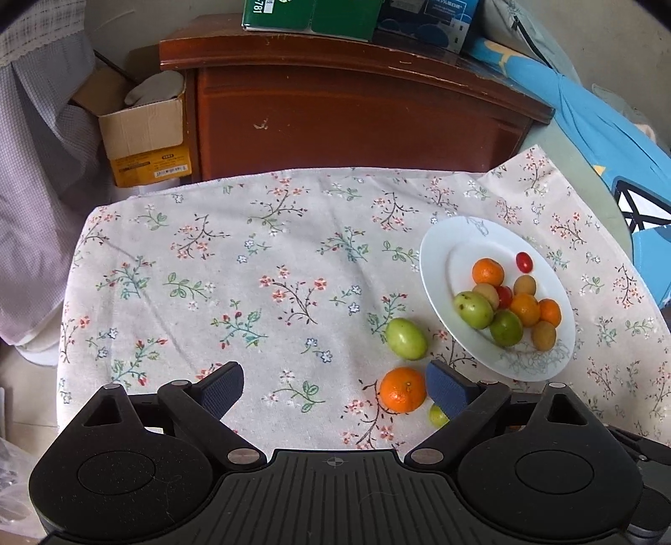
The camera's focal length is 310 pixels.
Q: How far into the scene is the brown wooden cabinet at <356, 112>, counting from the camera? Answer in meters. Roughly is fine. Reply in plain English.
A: About 0.29 m from the camera.
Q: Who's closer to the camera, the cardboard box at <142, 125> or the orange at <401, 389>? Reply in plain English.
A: the orange
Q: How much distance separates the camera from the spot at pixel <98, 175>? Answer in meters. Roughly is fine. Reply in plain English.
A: Roughly 0.34 m from the viewpoint.
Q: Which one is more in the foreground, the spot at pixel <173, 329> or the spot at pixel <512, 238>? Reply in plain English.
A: The spot at pixel <173, 329> is closer to the camera.
